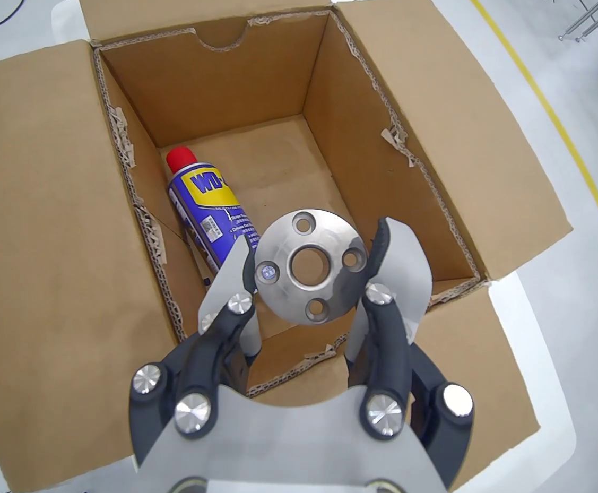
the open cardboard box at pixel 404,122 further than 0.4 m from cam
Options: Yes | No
No
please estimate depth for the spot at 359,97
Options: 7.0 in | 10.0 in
10.0 in
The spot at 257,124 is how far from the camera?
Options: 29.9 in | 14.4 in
14.4 in
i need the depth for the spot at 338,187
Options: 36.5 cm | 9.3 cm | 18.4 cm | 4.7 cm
36.5 cm
